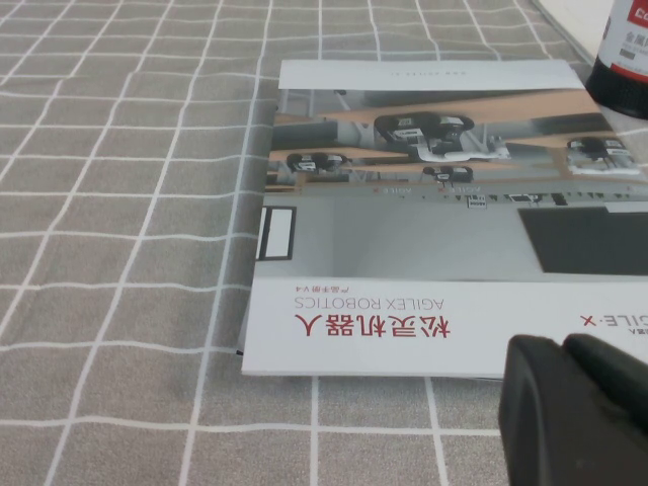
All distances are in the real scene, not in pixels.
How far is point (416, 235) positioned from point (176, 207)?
0.14 m

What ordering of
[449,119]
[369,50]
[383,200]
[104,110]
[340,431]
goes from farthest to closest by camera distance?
[369,50], [104,110], [449,119], [383,200], [340,431]

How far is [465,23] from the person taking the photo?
542 mm

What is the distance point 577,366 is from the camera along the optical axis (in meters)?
0.10

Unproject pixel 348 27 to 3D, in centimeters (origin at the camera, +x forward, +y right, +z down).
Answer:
(54.2, 2.0, -19.4)

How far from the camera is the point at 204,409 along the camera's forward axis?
25.1 centimetres

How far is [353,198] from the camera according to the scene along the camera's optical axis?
1.064 feet

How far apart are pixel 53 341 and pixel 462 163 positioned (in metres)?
0.23

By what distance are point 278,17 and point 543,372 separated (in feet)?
1.72

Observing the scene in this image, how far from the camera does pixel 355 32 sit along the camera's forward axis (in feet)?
1.75

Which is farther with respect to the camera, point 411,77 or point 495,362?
point 411,77

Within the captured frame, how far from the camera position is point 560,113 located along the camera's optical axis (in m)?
0.39

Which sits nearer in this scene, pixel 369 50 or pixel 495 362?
pixel 495 362

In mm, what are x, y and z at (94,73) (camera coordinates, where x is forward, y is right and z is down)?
(486, -181, -138)

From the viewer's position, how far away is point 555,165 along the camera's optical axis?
1.131 ft

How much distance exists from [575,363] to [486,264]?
0.18 meters

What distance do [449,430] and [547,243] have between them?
0.11 metres

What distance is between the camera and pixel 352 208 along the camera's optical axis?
1.042 feet

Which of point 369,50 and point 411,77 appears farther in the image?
point 369,50

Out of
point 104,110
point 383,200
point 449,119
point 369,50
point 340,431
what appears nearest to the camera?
point 340,431

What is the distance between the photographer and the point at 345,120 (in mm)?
387

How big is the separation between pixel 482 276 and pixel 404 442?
0.08 metres

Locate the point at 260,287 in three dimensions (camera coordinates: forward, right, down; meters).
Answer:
(0.273, -0.029, 0.017)
